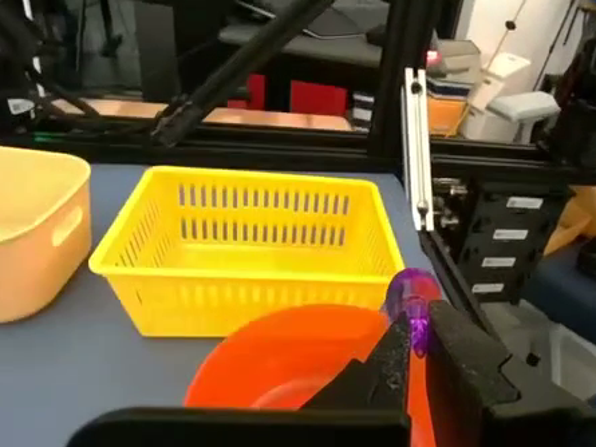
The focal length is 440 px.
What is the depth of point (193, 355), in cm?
23.2
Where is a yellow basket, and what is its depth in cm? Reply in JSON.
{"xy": [236, 245], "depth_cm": 31.1}
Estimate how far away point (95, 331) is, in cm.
23.5
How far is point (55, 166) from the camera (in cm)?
27.0
